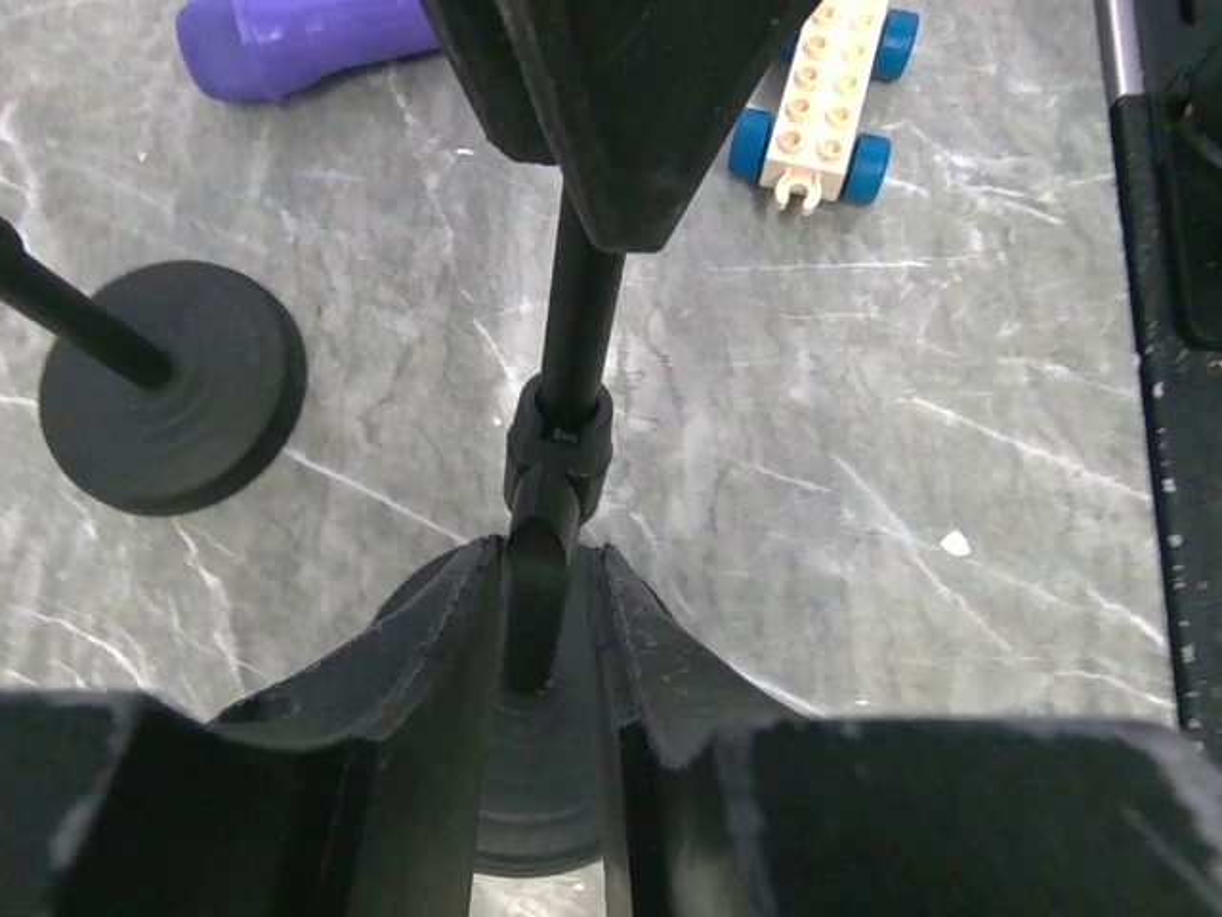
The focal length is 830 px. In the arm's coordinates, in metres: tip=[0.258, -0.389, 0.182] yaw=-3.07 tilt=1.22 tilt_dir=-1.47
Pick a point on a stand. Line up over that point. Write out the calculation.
Stand: pixel (577, 325)
Spot straight below the gripper: (544, 560)
Offset right in the image ≈ 0.008 m
Offset up in the image ≈ 0.037 m
Image right, in the arm's axes = (cos(yaw), sin(yaw)) = (cos(-3.07), sin(-3.07)) = (-0.997, -0.072)
Image up, in the arm's axes = (-sin(yaw), cos(yaw)) = (0.072, -0.997)
Move = offset right × image right + offset up × image up = 0.008 × (-0.997, -0.072) + 0.037 × (0.072, -0.997) = (-0.005, -0.037) m
Goal = tip + move = (0.258, -0.389) + (-0.005, -0.037) = (0.253, -0.426) m
Distance to move = √((-0.005)² + (-0.037)²) = 0.037 m
Lined up before the move (within 0.02 m)? 0.037 ≥ 0.02, so no
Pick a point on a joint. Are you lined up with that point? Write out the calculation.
Joint: pixel (558, 449)
Spot straight below the gripper: (544, 560)
Offset right in the image ≈ 0.002 m
Offset up in the image ≈ 0.021 m
Image right, in the arm's axes = (cos(yaw), sin(yaw)) = (cos(-3.07), sin(-3.07)) = (-0.997, -0.072)
Image up, in the arm's axes = (-sin(yaw), cos(yaw)) = (0.072, -0.997)
Move = offset right × image right + offset up × image up = 0.002 × (-0.997, -0.072) + 0.021 × (0.072, -0.997) = (0.000, -0.021) m
Goal = tip + move = (0.258, -0.389) + (0.000, -0.021) = (0.258, -0.410) m
Distance to move = √(0.000² + (-0.021)²) = 0.021 m
Lined up (within 0.02 m)? 0.021 ≥ 0.02, so no
